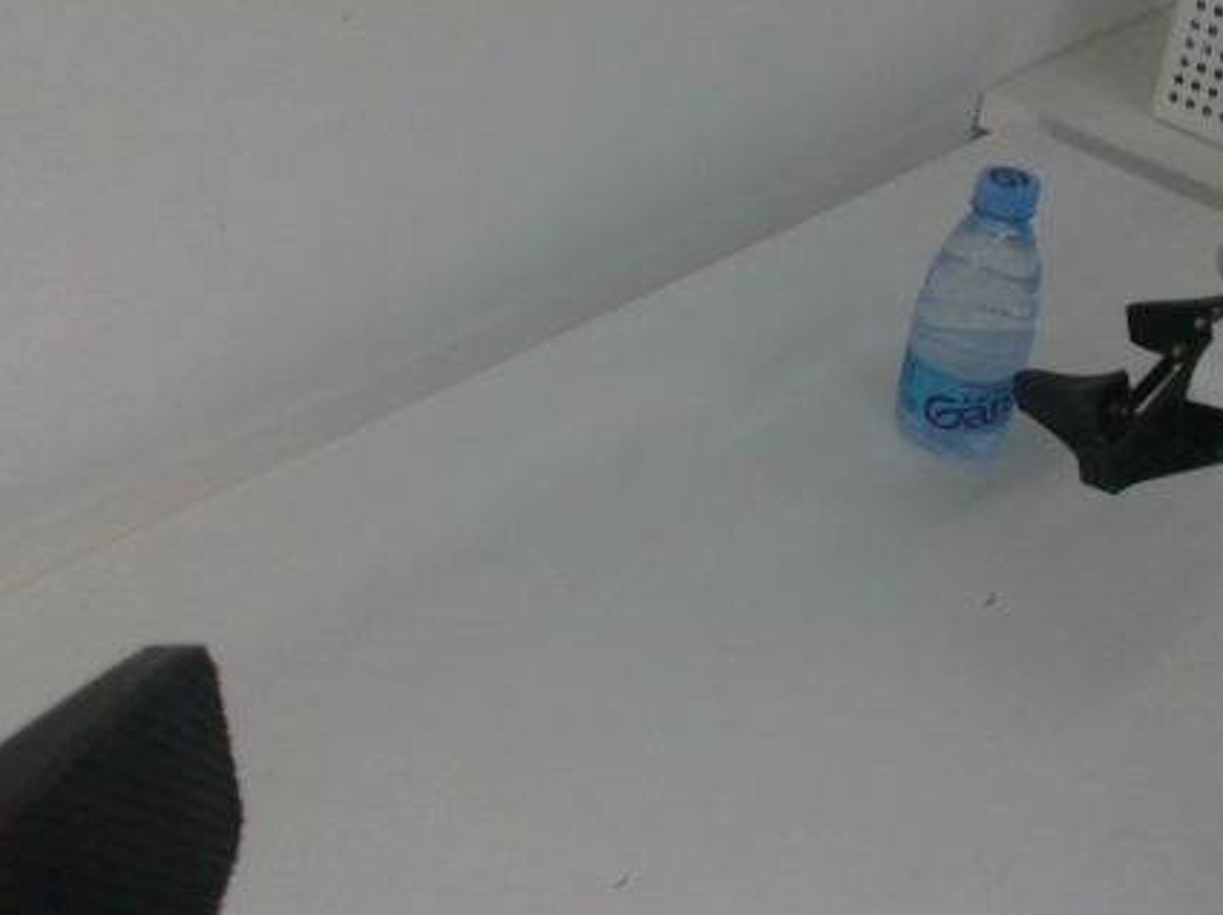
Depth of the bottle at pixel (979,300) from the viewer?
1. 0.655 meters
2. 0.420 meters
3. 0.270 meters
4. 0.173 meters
1
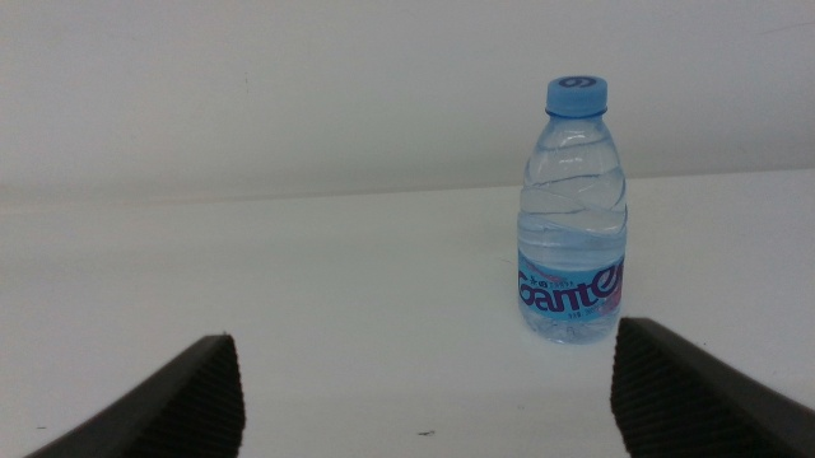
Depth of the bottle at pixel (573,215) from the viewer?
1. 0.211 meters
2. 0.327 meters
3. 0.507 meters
2
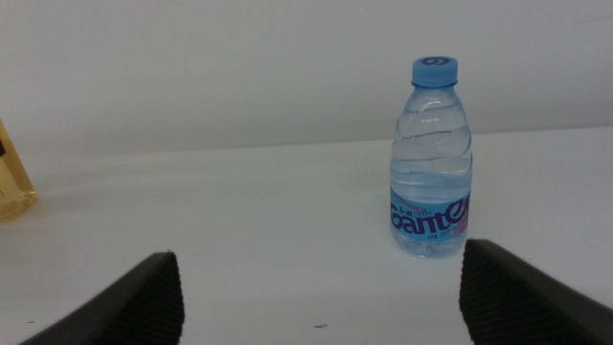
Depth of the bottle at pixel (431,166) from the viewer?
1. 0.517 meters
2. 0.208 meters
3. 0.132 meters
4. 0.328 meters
4
